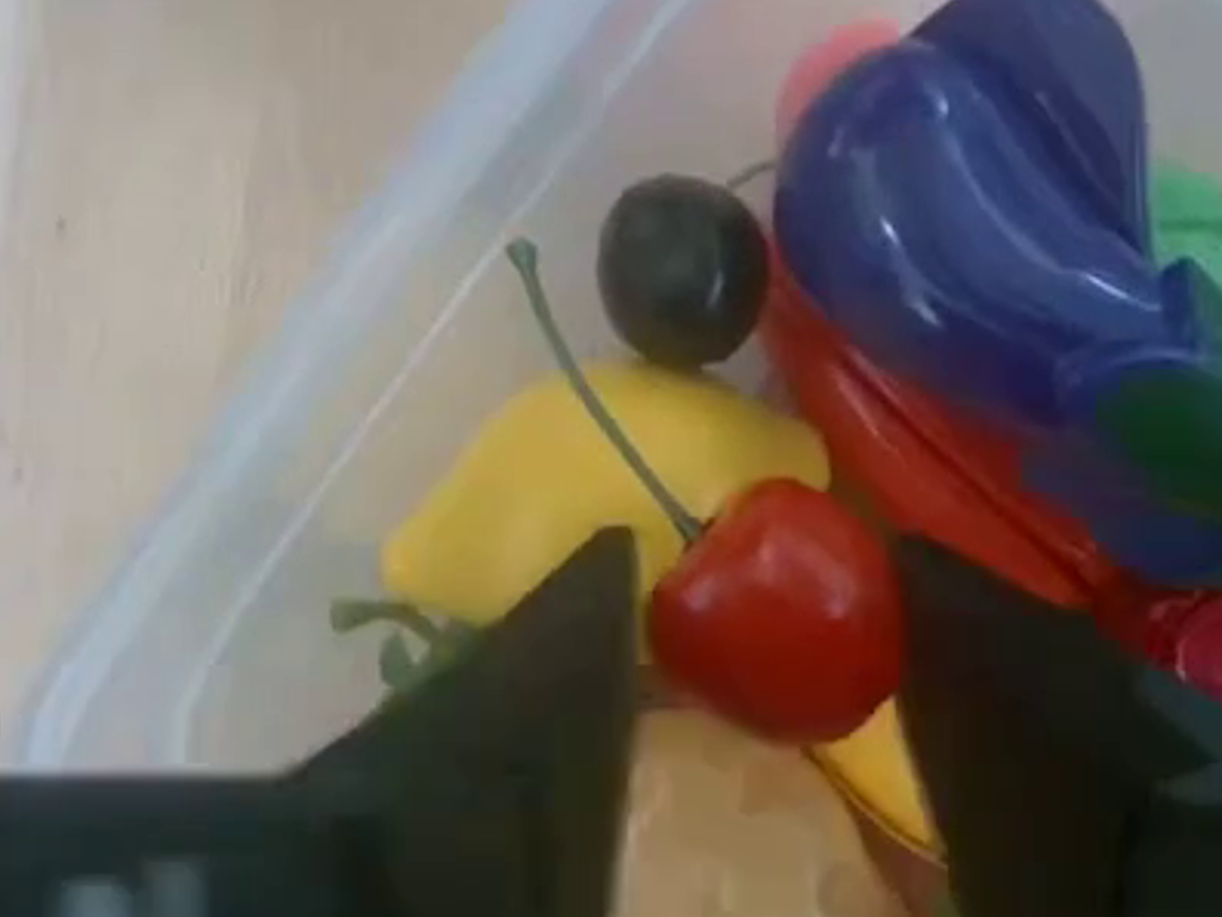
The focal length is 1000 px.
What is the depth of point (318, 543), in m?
0.181
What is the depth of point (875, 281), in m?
0.117
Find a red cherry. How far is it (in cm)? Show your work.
Location: (780, 610)
Edge pixels: (699, 540), (881, 701)
Size in pixels = √((881 - 699)² + (701 - 540)²) = 243 px
Physical size ≈ 2.3 cm
Depth = focal length · physical size / size in pixels = 1000 · 2.3 / 243 = 9.5 cm
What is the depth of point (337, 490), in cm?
18.0
